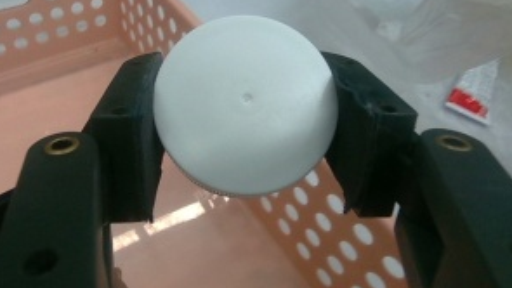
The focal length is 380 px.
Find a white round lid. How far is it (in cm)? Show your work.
Location: (245, 94)
Opposite edges: (155, 105), (335, 105)
Size in pixels = 335 - 155 = 180 px
Actual size ≈ 3.9 cm
Distance from the camera = focal length * actual size / size in pixels = 380 * 3.9 / 180 = 8.2 cm
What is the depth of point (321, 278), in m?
0.178
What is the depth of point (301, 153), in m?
0.078
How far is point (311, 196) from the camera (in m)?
0.165
